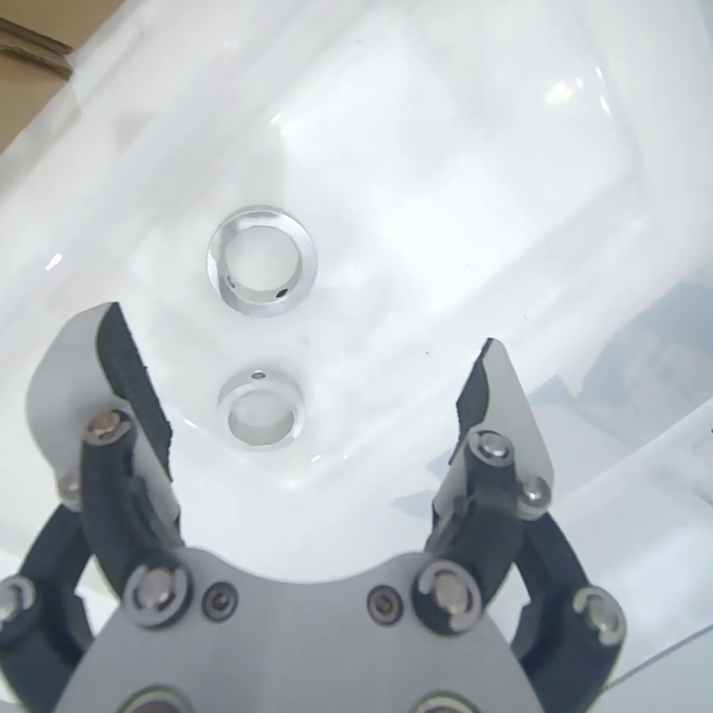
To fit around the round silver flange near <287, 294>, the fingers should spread 5.0 cm.
